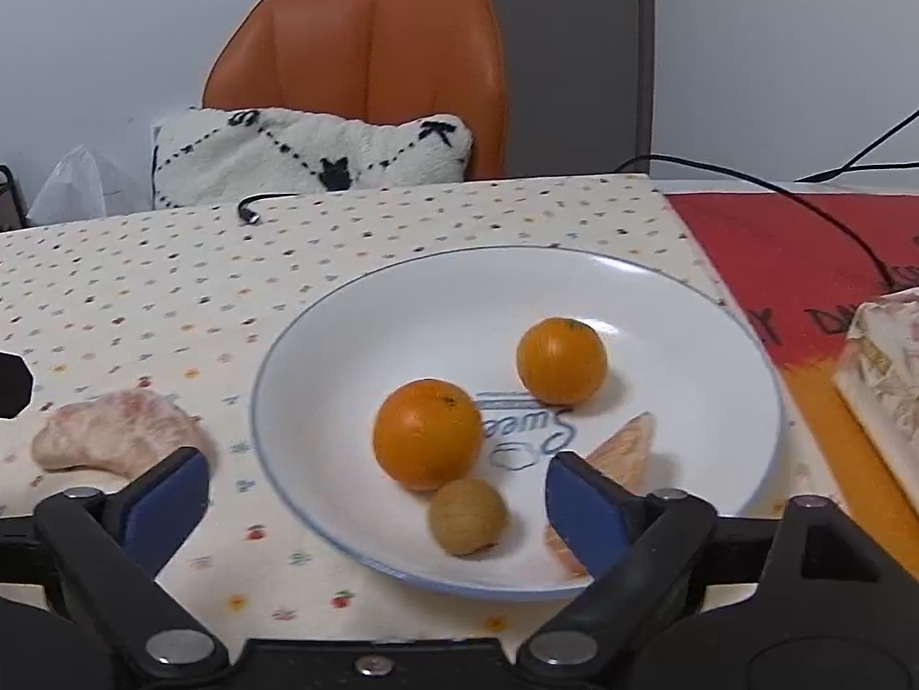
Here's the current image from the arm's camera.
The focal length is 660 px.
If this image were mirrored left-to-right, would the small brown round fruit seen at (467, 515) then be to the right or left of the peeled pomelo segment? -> Right.
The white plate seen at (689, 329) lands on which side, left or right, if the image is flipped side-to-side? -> Left.
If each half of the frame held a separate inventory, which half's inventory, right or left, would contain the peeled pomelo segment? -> Right.
